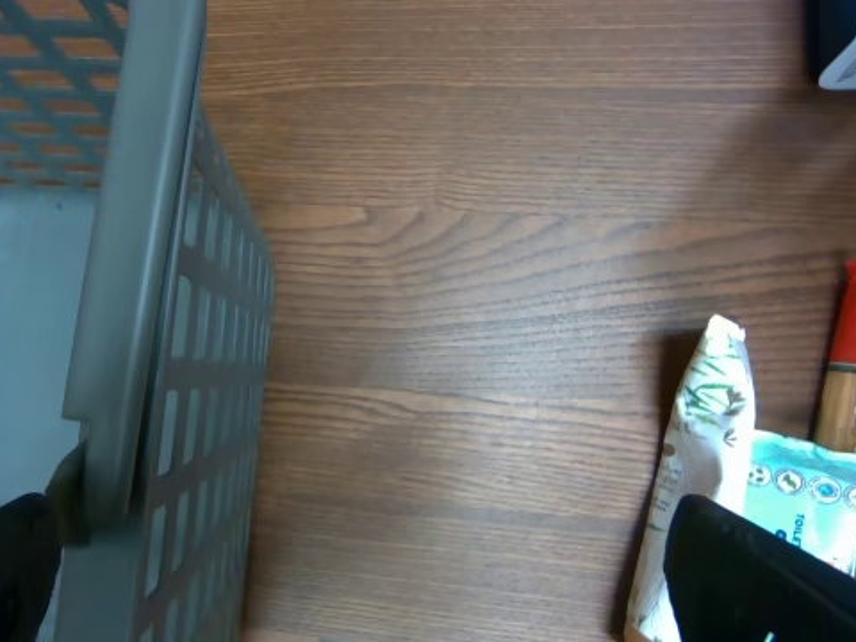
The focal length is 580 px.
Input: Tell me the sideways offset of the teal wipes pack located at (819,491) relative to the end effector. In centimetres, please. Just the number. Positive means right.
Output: 26
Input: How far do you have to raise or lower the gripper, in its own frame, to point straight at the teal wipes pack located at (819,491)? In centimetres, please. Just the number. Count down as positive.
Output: 15
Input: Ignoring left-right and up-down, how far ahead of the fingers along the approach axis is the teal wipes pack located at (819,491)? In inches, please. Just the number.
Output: 7
